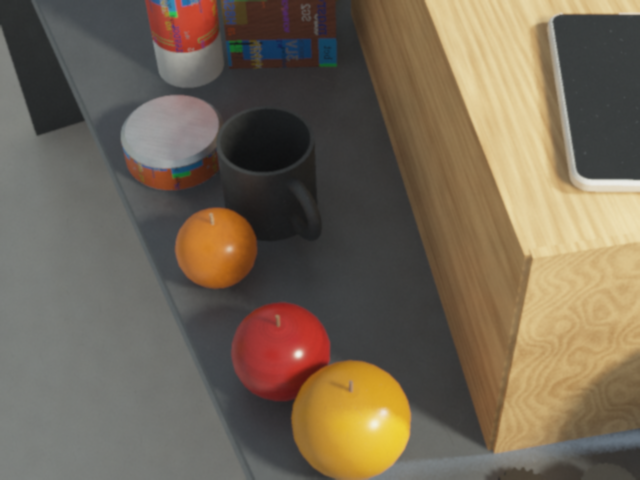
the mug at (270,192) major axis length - 10.5 centimeters.
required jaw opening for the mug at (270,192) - 7.2 centimeters.
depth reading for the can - 86.3 centimeters.
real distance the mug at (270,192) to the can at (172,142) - 11.5 centimeters.
